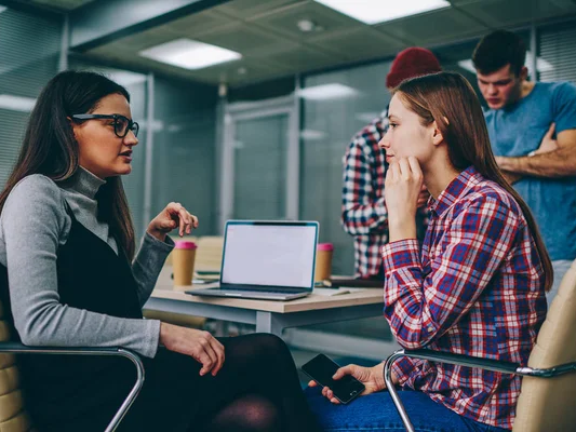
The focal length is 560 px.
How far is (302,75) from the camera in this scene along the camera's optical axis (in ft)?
19.7

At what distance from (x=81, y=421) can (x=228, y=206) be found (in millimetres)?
5425

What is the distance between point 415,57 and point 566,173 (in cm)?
83

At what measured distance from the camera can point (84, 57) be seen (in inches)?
210

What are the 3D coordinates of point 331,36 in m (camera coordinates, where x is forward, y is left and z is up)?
(4.96, -0.38, 1.60)

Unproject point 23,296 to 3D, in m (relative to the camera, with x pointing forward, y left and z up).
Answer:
(1.16, 0.56, -0.17)

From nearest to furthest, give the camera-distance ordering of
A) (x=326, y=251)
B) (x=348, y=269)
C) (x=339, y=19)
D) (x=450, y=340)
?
(x=450, y=340) < (x=326, y=251) < (x=339, y=19) < (x=348, y=269)

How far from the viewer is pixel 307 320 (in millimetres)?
1708

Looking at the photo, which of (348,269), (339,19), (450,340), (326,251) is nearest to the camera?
(450,340)

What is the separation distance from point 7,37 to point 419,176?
4548 millimetres

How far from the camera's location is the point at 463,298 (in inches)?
43.0

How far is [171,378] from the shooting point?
54.7 inches

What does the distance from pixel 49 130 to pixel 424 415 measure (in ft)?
3.60

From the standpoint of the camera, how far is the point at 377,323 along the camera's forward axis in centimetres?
512

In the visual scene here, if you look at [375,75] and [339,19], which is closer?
[339,19]

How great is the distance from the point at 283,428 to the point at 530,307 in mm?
599

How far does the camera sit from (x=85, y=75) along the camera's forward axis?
146cm

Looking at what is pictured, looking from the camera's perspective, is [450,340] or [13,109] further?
[13,109]

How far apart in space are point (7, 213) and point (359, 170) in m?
1.57

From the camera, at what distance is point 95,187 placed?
1.48 meters

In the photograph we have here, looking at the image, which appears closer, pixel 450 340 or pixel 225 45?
pixel 450 340

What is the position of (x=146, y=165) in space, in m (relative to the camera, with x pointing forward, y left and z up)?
(5.93, 1.51, 0.54)

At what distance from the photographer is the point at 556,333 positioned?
1.04 meters
